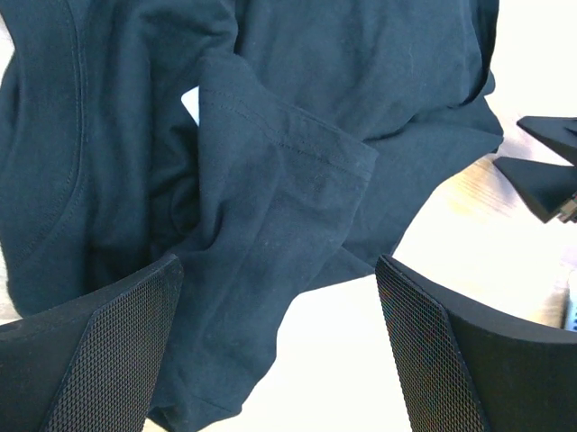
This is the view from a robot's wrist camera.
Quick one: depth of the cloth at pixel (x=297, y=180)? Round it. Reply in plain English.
That's 21 centimeters.
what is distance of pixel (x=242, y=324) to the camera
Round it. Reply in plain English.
That's 19 centimeters.
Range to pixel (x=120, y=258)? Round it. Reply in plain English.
I'd estimate 19 centimeters.
